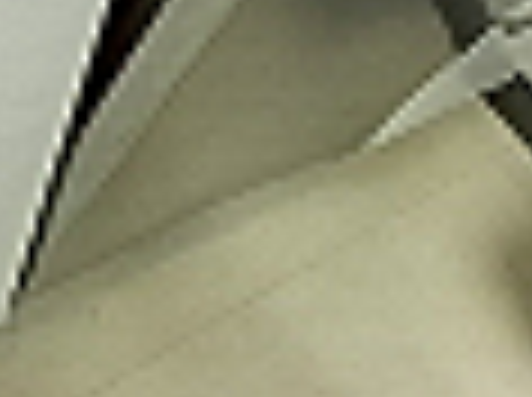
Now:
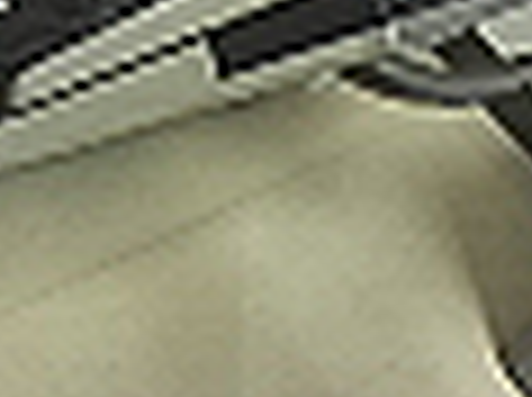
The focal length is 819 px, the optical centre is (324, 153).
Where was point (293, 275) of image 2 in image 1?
[349, 337]
